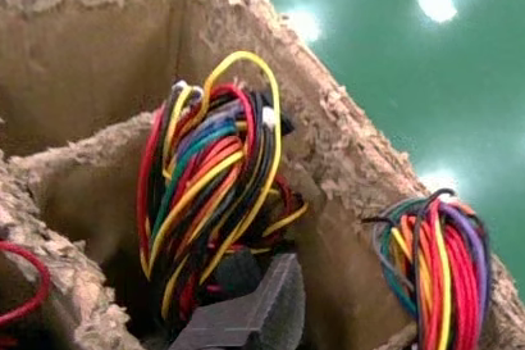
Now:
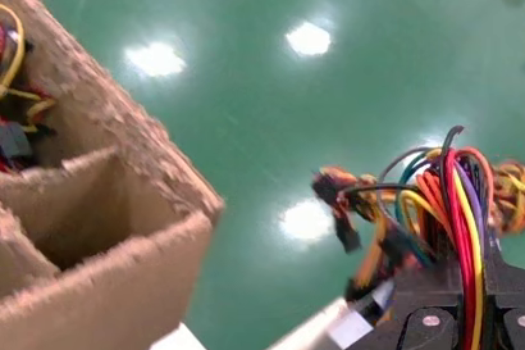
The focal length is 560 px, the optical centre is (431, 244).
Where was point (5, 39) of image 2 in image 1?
[254, 127]
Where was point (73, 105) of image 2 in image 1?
[340, 218]
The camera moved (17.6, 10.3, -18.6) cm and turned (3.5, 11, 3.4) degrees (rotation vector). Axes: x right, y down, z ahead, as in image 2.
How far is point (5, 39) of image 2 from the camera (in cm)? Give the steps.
Match in image 1: (254, 127)
Lens distortion: too large to triangulate
Estimated depth ~ 33.7 cm
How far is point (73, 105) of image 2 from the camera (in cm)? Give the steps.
Match in image 1: (340, 218)
Lens distortion: small
Corrected for the turn = (340, 218) rotated by (-3.5, -11, -3.4) degrees = (224, 261)
Shift in y = 261 - 105 = 156 px
Pixels from centre = 261 - 244 = 17 px
Depth = (focal length * move down - pixels from centre * move ahead) / shift = (560 * 10.3 - 17 * (-18.6)) / 156 = (5768 - (-316.2)) / 156 = 6084.2 / 156 = 39.0 cm
